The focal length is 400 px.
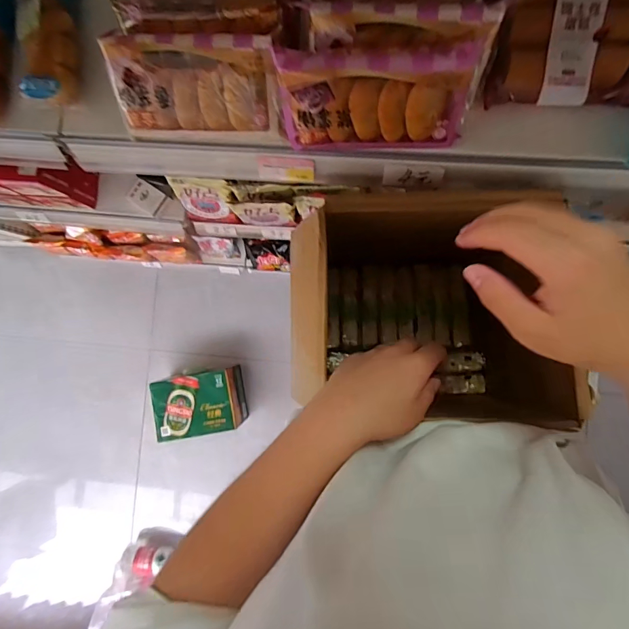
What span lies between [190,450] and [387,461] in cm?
133.5

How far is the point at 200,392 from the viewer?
131.0 cm

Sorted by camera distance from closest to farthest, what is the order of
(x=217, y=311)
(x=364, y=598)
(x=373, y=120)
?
1. (x=364, y=598)
2. (x=373, y=120)
3. (x=217, y=311)

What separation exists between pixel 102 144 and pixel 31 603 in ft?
6.921

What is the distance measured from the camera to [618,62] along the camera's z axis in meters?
0.395

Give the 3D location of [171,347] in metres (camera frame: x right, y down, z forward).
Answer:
(-0.535, 0.120, 1.494)

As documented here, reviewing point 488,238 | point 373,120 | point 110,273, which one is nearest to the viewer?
point 488,238

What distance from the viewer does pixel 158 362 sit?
4.884 ft

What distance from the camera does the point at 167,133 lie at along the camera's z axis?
0.452m

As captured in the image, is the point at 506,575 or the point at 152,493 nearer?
the point at 506,575

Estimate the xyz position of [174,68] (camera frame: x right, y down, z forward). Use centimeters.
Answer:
(-14.4, -25.3, 40.1)

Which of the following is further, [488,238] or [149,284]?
[149,284]

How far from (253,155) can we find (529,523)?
0.437m

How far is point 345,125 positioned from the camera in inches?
16.41

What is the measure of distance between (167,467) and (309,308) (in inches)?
51.83

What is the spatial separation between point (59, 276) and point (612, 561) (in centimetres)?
186.7

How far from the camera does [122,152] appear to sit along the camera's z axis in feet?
1.665

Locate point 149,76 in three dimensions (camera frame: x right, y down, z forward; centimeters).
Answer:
(-17.0, -24.6, 40.3)

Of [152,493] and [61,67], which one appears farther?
[152,493]

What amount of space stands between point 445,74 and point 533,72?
0.116m

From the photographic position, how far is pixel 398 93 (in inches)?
15.24

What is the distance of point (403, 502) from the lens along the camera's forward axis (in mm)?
275

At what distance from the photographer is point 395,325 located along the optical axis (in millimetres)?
709
